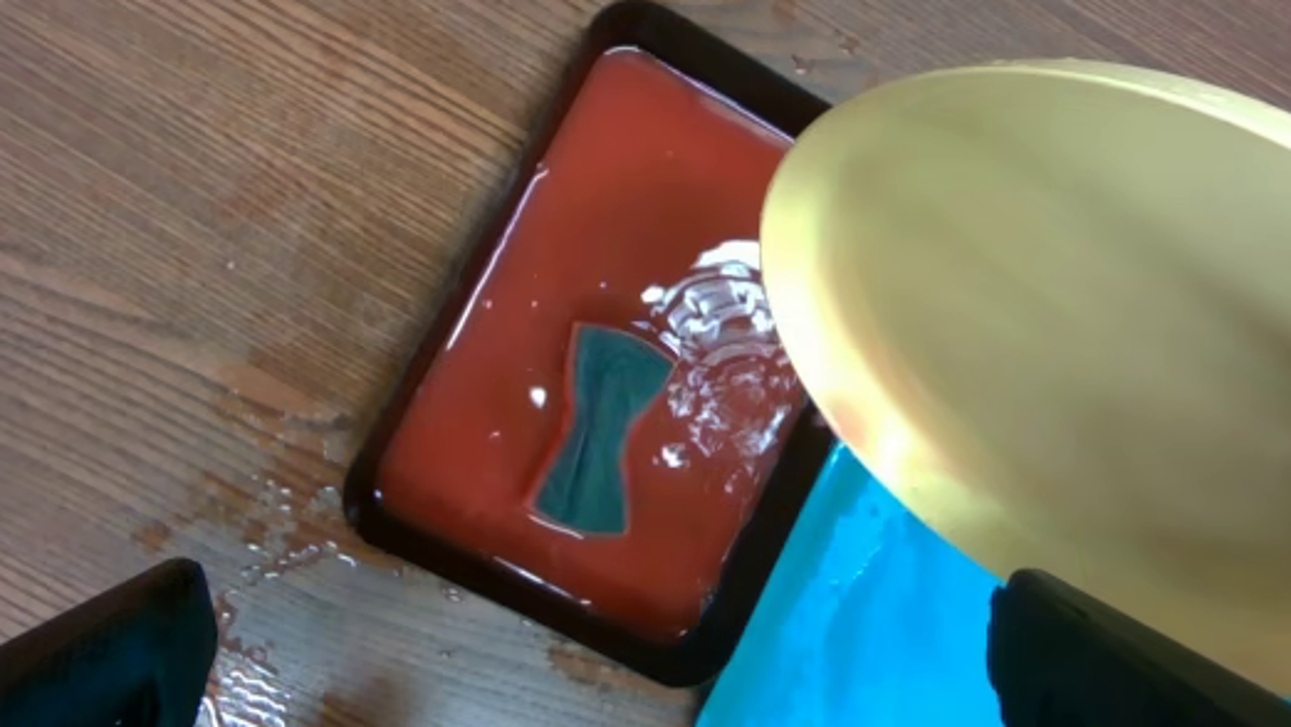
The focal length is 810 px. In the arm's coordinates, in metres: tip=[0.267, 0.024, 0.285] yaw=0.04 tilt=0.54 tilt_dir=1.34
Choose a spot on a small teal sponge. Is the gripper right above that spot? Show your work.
Small teal sponge: pixel (602, 431)
Where the gripper would land: (505, 427)
Offset right in the image ≈ 0.046 m
Offset up in the image ≈ -0.002 m
Image right, in the arm's axes = (cos(yaw), sin(yaw)) = (cos(0.04), sin(0.04)) = (0.999, 0.040)
Image up, in the arm's axes = (-sin(yaw), cos(yaw)) = (-0.040, 0.999)
Move = offset right · image right + offset up · image up = 0.046 · (0.999, 0.040) + (-0.002) · (-0.040, 0.999) = (0.046, 0.000) m
Target = tip + move = (0.267, 0.024) + (0.046, 0.000) = (0.313, 0.024) m
Length of the move = √(0.046² + 0.000²) = 0.046 m
Lined up (within 0.02 m)? 0.046 ≥ 0.02, so no
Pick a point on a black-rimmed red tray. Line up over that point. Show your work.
Black-rimmed red tray: pixel (612, 196)
Where the gripper would land: (505, 427)
Offset right in the image ≈ 0.050 m
Offset up in the image ≈ 0.113 m
Image right, in the arm's axes = (cos(yaw), sin(yaw)) = (cos(0.04), sin(0.04)) = (0.999, 0.040)
Image up, in the arm's axes = (-sin(yaw), cos(yaw)) = (-0.040, 0.999)
Move = offset right · image right + offset up · image up = 0.050 · (0.999, 0.040) + 0.113 · (-0.040, 0.999) = (0.045, 0.115) m
Target = tip + move = (0.267, 0.024) + (0.045, 0.115) = (0.312, 0.139) m
Length of the move = √(0.045² + 0.115²) = 0.123 m
Already lined up (within 0.02 m)? 0.123 ≥ 0.02, so no
